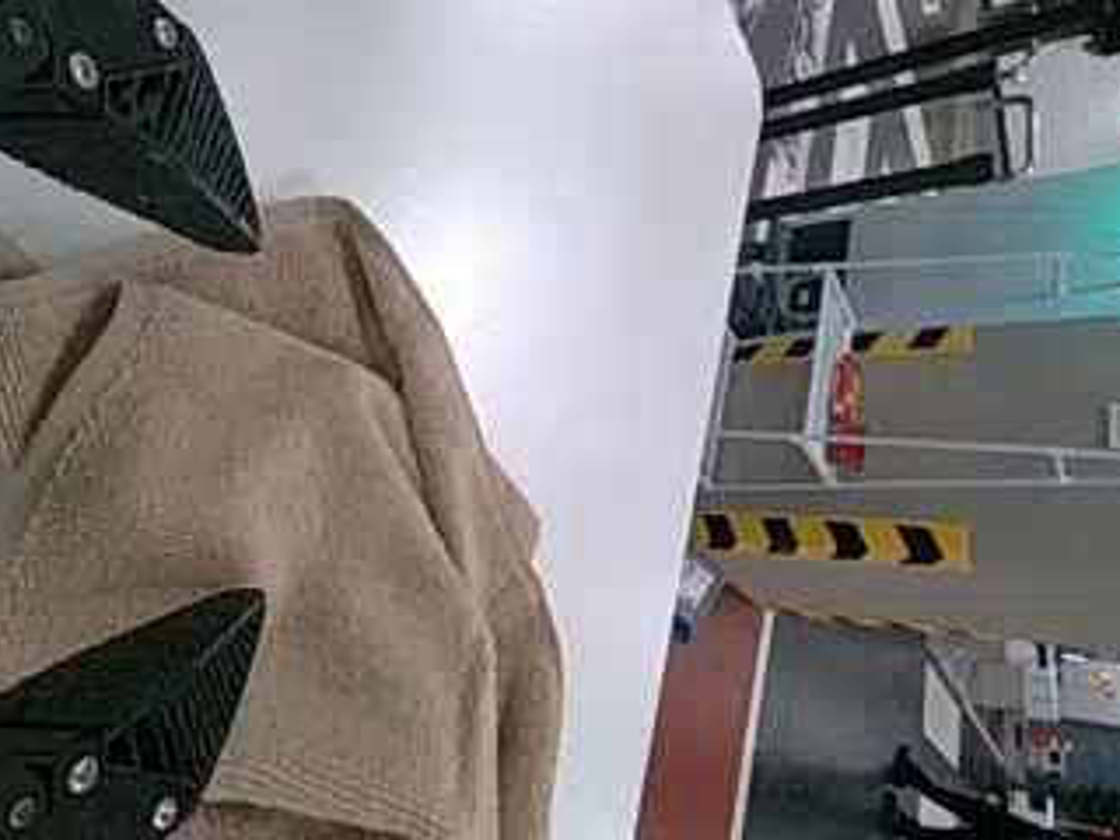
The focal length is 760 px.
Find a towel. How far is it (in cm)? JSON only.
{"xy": [215, 404], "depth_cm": 24.8}
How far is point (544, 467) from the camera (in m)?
0.43
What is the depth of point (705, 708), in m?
2.55
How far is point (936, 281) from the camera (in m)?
2.38
